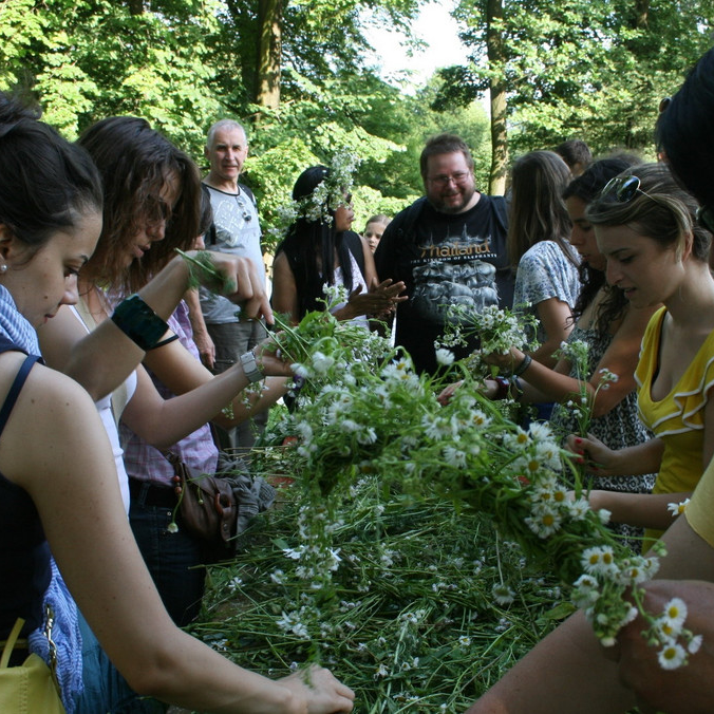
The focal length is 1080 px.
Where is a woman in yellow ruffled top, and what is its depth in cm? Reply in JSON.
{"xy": [673, 343], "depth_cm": 176.9}
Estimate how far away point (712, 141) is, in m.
0.951
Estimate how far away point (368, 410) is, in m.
1.008
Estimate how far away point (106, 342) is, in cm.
168.2
